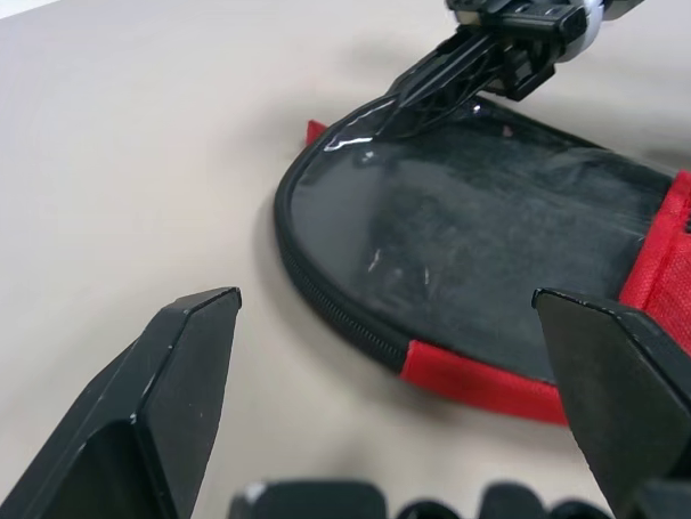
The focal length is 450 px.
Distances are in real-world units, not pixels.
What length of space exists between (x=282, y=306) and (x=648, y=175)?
190mm

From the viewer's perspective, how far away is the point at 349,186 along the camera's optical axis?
0.22m

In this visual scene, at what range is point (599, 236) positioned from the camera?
19.4 cm

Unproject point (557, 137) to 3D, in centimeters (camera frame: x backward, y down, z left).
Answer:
(-24.6, -6.7, -11.6)

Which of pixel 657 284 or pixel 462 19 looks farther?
pixel 462 19

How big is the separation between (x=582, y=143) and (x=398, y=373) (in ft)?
0.58

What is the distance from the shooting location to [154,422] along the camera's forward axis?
61mm

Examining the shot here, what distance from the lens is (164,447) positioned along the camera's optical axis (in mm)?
63

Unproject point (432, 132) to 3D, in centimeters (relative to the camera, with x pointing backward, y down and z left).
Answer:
(-24.4, -6.9, -4.7)

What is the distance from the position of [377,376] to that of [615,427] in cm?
10.0

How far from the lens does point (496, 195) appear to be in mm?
213

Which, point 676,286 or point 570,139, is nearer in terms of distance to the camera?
point 676,286

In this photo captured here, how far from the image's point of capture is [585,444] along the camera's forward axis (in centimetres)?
8.1

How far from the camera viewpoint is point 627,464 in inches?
2.73

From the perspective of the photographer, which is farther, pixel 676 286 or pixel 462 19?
pixel 462 19

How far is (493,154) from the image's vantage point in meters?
0.23

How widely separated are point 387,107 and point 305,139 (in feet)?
0.20

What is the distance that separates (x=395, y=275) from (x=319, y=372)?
48mm

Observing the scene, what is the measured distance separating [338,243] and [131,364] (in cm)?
13.1

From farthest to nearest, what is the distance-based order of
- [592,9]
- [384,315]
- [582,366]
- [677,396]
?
[592,9], [384,315], [582,366], [677,396]

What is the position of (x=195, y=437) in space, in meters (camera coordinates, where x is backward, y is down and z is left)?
(-0.073, 0.029, 0.024)

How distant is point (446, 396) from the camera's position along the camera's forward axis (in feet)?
0.49

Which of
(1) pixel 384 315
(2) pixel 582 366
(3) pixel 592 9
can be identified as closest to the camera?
(2) pixel 582 366
